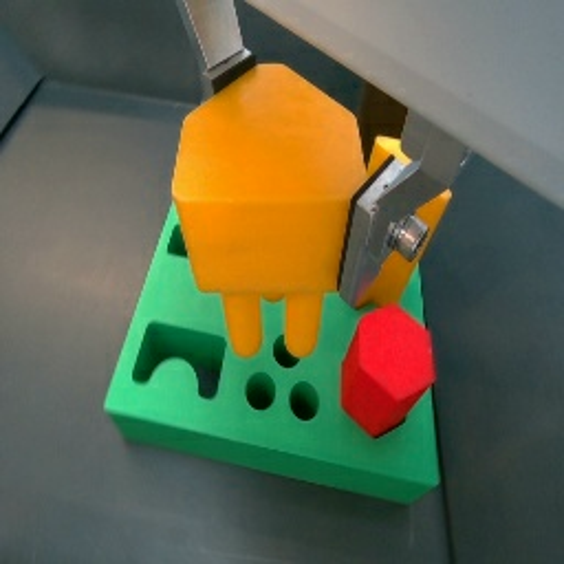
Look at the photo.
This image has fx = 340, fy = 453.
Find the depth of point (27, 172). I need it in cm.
It's 39.2 centimeters away.
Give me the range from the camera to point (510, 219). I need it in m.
0.311 meters from the camera.
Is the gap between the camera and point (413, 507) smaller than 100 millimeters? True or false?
False
